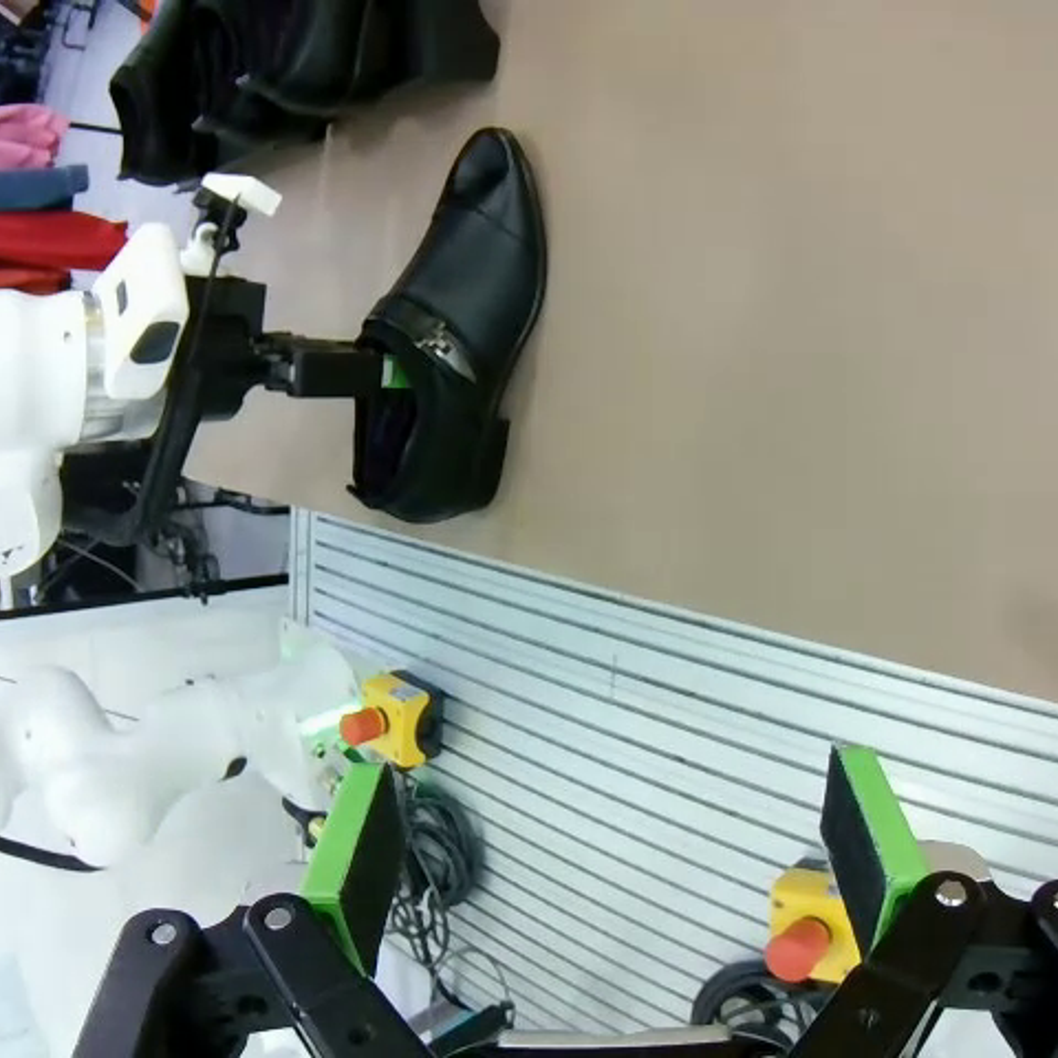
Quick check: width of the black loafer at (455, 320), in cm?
Around 9.8cm.

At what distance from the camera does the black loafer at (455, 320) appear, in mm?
Around 486mm.

